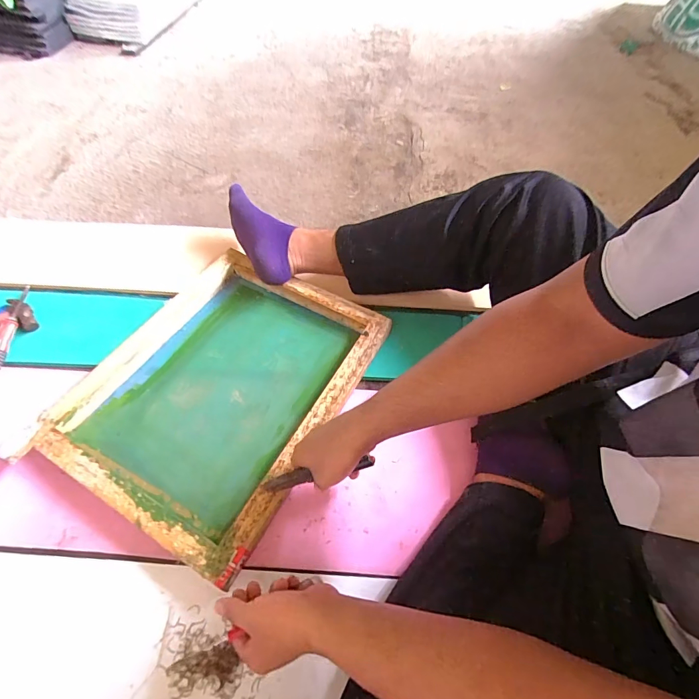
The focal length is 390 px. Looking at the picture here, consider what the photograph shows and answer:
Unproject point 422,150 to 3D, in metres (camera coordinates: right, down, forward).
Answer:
(0.195, -0.534, 1.044)

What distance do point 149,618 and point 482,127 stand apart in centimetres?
132.8

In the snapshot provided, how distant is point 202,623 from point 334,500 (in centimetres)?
21.3

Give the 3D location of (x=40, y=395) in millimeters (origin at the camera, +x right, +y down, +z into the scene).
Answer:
(-500, 73, 629)

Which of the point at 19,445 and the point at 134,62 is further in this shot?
the point at 134,62

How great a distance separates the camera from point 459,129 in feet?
3.59

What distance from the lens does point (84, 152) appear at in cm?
98.5

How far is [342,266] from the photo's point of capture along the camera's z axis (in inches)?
28.14

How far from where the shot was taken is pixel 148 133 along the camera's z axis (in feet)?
3.45

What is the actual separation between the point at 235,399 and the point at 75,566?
29.2 centimetres

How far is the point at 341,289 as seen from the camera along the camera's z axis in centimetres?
73.9

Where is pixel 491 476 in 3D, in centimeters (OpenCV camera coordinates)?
(19.0, 16.9, 53.1)

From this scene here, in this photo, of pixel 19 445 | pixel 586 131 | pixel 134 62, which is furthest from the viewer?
pixel 134 62

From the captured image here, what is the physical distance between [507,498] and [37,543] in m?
0.61

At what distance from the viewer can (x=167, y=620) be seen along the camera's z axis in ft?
1.56

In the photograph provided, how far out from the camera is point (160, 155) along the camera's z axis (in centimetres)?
100.4

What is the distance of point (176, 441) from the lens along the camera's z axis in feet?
1.95

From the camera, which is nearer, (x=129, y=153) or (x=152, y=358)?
(x=152, y=358)

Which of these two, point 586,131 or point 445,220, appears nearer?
point 445,220

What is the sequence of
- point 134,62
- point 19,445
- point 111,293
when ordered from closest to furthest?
point 19,445
point 111,293
point 134,62

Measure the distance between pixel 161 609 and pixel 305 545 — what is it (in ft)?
0.61

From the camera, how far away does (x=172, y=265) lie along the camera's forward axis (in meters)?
0.79

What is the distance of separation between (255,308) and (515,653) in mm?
613
